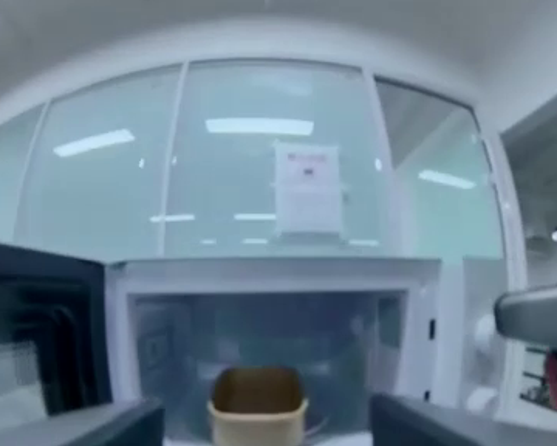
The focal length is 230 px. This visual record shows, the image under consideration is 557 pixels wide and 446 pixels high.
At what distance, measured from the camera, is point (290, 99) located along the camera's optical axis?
1269 millimetres

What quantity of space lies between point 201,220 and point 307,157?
22.85 inches

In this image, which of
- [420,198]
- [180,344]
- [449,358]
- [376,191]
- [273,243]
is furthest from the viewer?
[420,198]

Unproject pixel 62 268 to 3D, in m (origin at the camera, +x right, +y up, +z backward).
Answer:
(-0.150, -0.023, -0.125)

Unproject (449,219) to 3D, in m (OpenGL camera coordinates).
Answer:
(1.043, 0.071, -1.291)

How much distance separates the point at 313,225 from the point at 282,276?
2.860 feet

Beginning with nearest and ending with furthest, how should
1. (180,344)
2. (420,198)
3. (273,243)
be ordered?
(180,344)
(273,243)
(420,198)

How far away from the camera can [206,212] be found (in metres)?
1.030

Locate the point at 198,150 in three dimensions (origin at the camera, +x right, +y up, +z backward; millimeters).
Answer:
(-379, 361, -1124)

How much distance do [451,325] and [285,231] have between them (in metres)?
0.861

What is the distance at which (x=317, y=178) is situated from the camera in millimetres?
1124

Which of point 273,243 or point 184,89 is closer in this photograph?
point 273,243

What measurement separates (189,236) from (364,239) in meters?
0.791

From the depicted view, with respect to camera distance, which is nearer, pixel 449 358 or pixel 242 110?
pixel 449 358

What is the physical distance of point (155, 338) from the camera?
287mm

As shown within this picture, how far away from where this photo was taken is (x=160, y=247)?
96.2 cm

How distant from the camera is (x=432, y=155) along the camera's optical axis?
1.403 metres

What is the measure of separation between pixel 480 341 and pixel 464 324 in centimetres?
2.8

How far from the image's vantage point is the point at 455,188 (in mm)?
1360

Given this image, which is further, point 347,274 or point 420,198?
point 420,198

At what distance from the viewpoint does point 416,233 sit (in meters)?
1.234

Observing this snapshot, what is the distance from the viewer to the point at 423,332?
0.195m

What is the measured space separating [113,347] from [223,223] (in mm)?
875
